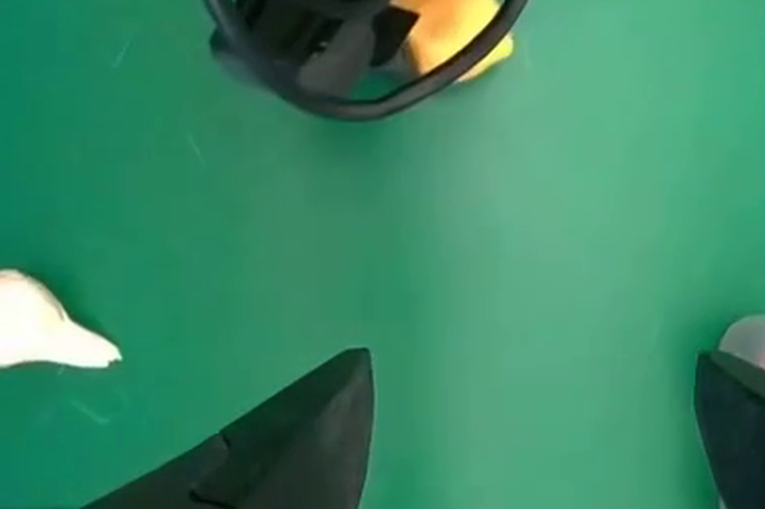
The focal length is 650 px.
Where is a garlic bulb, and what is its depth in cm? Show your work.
Location: (10, 327)
Edges: (33, 279), (33, 360)
Size in the image = 360 − 279 = 81 px
True size ≈ 3.9 cm
Distance = focal length × true size / size in the image = 650 × 3.9 / 81 = 31.3 cm
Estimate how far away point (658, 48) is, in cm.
35.2
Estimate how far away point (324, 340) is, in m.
0.345
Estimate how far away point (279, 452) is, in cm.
7.0
